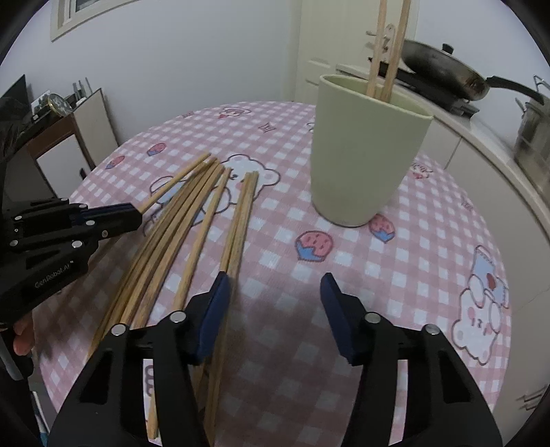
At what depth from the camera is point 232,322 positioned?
0.115 m

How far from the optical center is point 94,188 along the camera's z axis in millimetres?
189

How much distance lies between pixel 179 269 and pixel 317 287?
0.094 metres

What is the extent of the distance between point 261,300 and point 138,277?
90 millimetres

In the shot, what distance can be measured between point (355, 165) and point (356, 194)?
0.023 metres

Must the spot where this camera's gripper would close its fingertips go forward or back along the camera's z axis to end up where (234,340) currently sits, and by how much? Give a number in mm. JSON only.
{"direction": "back", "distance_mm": 21}

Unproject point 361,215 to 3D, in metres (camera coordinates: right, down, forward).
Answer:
(0.066, -0.006, 0.150)

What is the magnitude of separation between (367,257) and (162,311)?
0.149 metres

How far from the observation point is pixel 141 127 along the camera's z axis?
1.169m

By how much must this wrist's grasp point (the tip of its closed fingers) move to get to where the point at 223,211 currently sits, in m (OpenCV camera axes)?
(-0.042, -0.047, 0.042)

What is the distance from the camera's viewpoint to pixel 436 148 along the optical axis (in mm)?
328

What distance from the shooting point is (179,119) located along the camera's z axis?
0.966 ft

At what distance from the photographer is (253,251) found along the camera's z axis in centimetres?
14.8

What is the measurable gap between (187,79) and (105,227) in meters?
1.454

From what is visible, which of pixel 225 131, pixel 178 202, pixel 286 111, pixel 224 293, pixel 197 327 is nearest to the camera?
pixel 197 327

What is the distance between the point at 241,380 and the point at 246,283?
2.43 inches

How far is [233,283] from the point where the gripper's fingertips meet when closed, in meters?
0.027

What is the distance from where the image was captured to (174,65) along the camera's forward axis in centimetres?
96.7

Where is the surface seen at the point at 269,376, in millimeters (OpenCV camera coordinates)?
(-2, 84, 95)

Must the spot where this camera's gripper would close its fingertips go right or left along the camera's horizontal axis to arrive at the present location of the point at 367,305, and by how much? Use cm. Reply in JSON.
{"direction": "right", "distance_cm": 6.0}

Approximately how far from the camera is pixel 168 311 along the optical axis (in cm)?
11.5

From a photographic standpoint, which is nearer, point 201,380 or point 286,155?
point 201,380

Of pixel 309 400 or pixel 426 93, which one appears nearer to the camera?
pixel 309 400

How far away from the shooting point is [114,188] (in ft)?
0.613

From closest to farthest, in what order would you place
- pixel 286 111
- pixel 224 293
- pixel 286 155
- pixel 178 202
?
pixel 224 293 < pixel 178 202 < pixel 286 155 < pixel 286 111

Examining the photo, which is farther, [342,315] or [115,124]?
[115,124]

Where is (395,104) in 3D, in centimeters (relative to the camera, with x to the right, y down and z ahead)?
(9.3, -9.2, 12.5)
